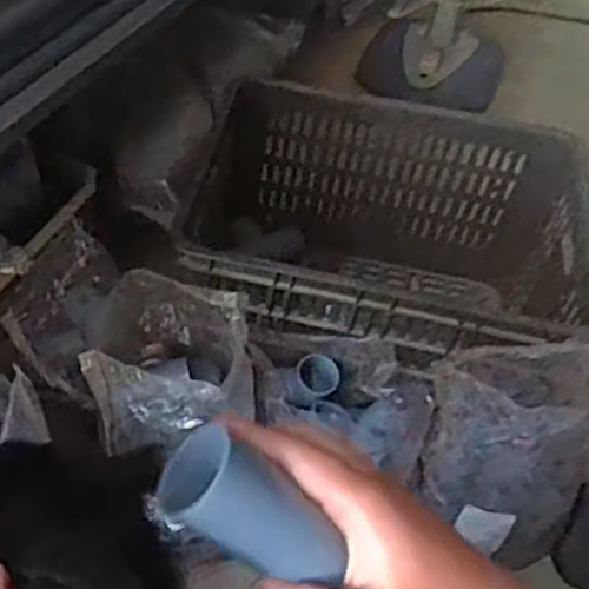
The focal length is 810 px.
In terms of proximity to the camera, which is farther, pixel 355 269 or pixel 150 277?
pixel 355 269

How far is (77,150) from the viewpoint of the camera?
986 mm

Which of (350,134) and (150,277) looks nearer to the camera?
(150,277)

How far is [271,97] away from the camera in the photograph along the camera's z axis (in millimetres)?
1085

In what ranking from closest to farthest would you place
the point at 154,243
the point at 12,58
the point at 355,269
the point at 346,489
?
1. the point at 346,489
2. the point at 12,58
3. the point at 154,243
4. the point at 355,269

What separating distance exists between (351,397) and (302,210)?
371 millimetres

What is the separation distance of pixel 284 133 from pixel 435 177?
8.54 inches

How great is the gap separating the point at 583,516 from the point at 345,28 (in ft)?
4.20

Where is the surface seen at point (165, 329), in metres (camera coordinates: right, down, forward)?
(-0.144, 0.039, 0.886)

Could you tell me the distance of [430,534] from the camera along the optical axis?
390 mm

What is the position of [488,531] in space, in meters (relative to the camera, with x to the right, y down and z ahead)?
(0.192, 0.239, 0.837)

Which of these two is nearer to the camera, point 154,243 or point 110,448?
point 110,448

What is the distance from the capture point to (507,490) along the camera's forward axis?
0.82 meters

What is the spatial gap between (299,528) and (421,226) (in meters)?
0.87

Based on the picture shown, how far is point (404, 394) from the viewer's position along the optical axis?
84.9 cm

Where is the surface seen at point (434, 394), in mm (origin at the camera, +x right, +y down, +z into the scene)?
(134, 98, 813)

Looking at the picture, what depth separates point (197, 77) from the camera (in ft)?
3.59

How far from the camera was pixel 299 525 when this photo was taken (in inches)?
15.02

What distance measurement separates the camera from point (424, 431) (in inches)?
33.17

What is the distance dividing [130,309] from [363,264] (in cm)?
46.1

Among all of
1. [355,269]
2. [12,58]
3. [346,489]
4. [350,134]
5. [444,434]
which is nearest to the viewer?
[346,489]

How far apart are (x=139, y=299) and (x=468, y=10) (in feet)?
3.79

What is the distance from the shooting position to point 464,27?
174.9 cm
